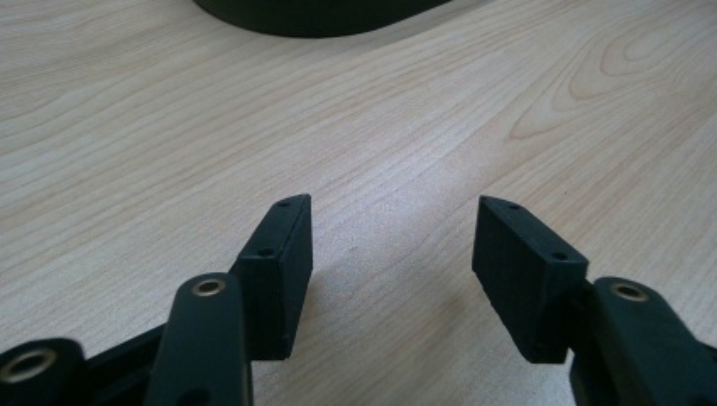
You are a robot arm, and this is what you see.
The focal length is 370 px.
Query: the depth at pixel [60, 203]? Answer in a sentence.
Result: I'd estimate 125 millimeters.
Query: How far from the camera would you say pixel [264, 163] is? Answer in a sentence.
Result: It's roughly 139 millimeters from the lens.
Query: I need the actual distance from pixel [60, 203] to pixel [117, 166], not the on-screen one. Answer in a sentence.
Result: It's about 22 millimeters.
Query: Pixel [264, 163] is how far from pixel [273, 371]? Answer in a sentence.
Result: That's roughly 74 millimeters.
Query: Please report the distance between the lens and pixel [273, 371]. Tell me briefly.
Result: Somewhere near 99 millimeters.
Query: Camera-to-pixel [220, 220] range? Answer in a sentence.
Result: It's 124 millimeters away.
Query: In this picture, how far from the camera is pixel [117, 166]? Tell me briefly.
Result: Roughly 135 millimeters.
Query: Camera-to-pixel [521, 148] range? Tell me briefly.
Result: 150 millimeters.
